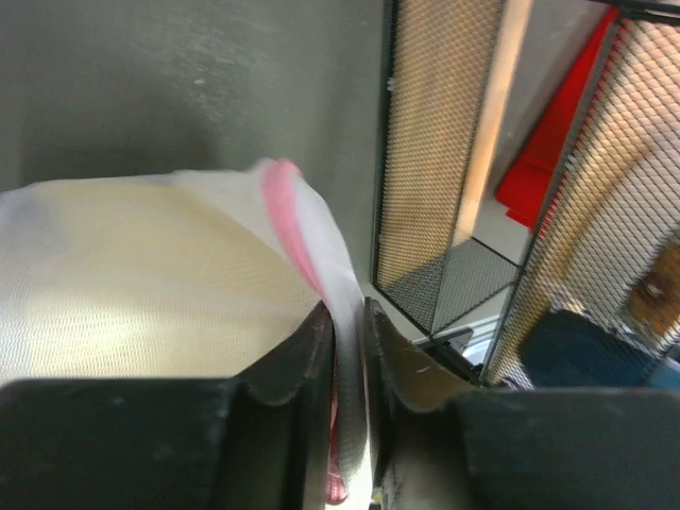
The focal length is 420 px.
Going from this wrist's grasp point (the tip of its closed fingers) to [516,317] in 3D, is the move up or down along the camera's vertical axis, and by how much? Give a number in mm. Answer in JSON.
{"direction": "down", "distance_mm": 27}

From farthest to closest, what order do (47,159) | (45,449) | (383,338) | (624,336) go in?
(624,336), (47,159), (383,338), (45,449)

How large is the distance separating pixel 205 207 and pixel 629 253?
24.6 cm

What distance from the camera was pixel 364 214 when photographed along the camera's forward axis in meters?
0.394

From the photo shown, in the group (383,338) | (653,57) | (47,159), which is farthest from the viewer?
(47,159)

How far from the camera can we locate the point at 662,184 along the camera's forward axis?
243 millimetres

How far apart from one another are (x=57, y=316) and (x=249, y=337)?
0.076 m

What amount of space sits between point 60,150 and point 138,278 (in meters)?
0.092

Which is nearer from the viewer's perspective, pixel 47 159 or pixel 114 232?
pixel 114 232

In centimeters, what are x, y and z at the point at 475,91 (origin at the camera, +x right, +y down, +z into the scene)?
(8.1, -10.2, 25.6)

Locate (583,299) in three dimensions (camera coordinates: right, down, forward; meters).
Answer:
(0.170, 0.031, 0.293)

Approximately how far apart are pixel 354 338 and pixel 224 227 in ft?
0.312

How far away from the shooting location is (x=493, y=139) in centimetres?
43.8

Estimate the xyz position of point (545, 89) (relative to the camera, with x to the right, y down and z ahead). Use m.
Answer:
(0.232, -0.192, 0.477)

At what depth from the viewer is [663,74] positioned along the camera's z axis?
0.640ft

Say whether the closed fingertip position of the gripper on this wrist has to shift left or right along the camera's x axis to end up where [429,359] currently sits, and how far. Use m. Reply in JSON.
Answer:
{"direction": "right", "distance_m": 0.018}

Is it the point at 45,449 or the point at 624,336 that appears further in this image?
the point at 624,336

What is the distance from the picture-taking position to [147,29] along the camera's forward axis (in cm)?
20.9

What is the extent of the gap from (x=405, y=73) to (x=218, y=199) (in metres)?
0.184

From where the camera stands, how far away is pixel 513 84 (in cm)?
43.2

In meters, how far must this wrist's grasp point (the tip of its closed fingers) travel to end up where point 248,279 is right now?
0.061

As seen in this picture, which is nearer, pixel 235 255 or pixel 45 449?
pixel 45 449

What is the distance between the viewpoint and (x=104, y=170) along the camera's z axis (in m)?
0.231

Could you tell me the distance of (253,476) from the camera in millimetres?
45

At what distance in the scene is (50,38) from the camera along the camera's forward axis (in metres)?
0.188

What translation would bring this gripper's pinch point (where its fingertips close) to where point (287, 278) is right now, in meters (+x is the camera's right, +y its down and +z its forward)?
(-0.027, -0.009, 0.039)
